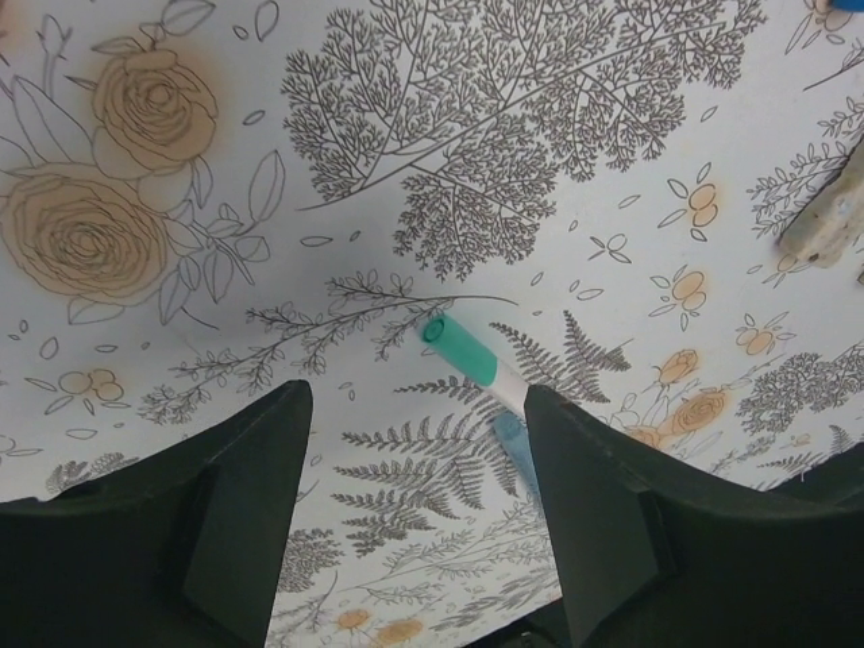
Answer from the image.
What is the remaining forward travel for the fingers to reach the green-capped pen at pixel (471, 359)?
28 mm
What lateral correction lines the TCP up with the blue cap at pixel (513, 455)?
42 mm right
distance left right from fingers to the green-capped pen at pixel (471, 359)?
19 mm right
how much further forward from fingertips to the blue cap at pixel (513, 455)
26 mm
